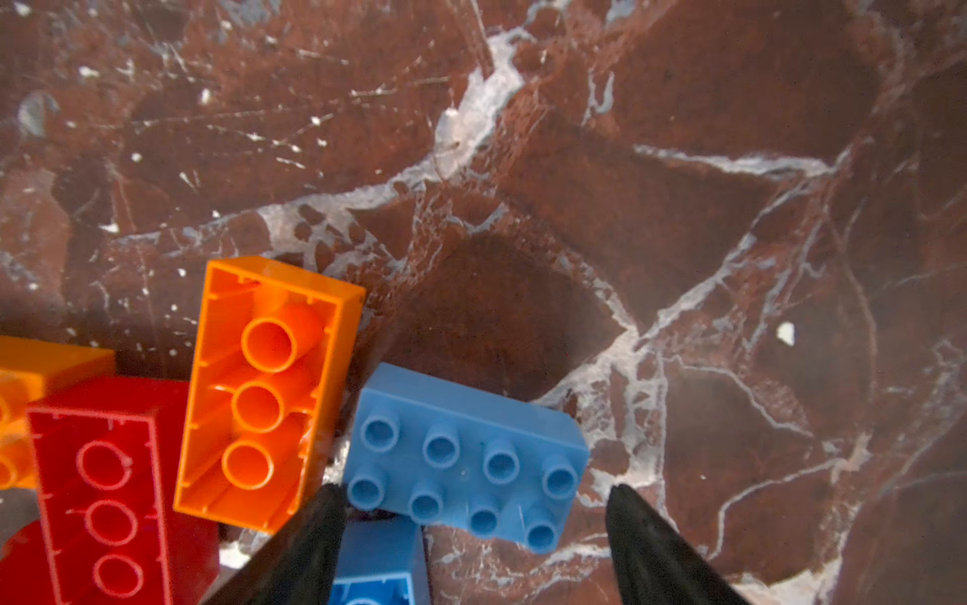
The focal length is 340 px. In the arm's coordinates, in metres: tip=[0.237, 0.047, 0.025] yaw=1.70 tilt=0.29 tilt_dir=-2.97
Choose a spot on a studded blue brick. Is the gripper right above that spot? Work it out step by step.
Studded blue brick: pixel (466, 455)
Going straight down, the gripper lands at: (466, 500)
Error right in the picture ≈ 0.000 m
Error up in the picture ≈ 0.013 m
Picture right, in the arm's axes = (cos(yaw), sin(yaw)) = (cos(1.70), sin(1.70)) = (-0.129, 0.992)
Picture up, in the arm's axes = (-sin(yaw), cos(yaw)) = (-0.992, -0.129)
Move = error right · picture right + error up · picture up = 0.000 · (-0.129, 0.992) + 0.013 · (-0.992, -0.129) = (-0.013, -0.002) m
New position = tip + move = (0.237, 0.047) + (-0.013, -0.002) = (0.224, 0.045) m
Distance to move = √((-0.013)² + (-0.002)²) = 0.013 m
Lined up (within 0.02 m)? 0.013 < 0.02, so yes
